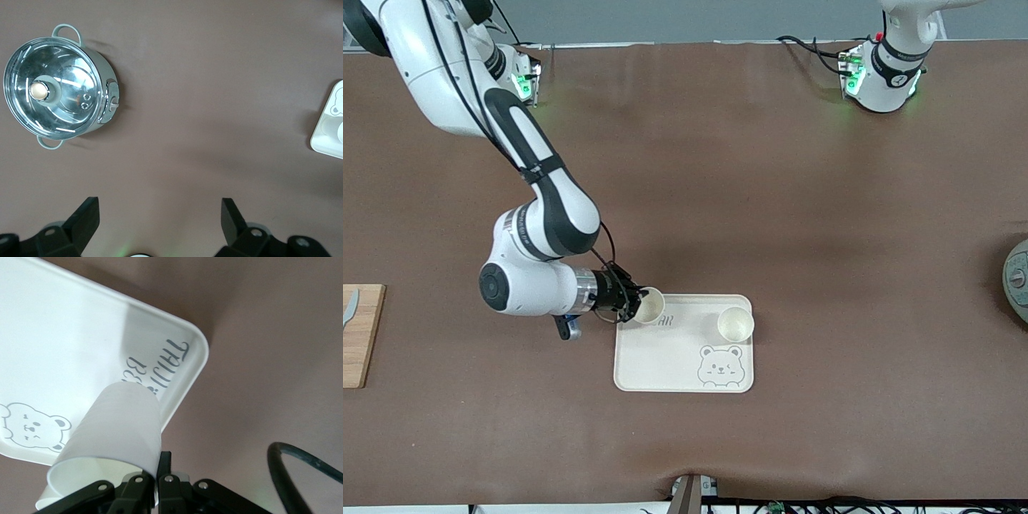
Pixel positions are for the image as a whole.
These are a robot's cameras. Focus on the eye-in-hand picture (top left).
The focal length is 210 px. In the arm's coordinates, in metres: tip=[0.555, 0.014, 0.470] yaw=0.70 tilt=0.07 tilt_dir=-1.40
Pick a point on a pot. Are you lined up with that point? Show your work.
Pot: pixel (56, 91)
Where the gripper would land: (175, 127)
Gap right in the picture ~ -0.262 m
Gap up in the picture ~ 0.108 m
Picture right, in the arm's axes = (cos(yaw), sin(yaw)) = (cos(0.70), sin(0.70)) = (0.765, 0.644)
Picture up, in the arm's axes = (-sin(yaw), cos(yaw)) = (-0.644, 0.765)
Move = gap right * picture right + gap up * picture up = -0.262 * (0.765, 0.644) + 0.108 * (-0.644, 0.765) = (-0.270, -0.086) m
New position = tip + move = (0.555, 0.014) + (-0.270, -0.086) = (0.285, -0.072) m
Distance to move = sqrt((-0.270)**2 + (-0.086)**2) = 0.283 m
Lined up (within 0.02 m)? 0.283 >= 0.02, so no
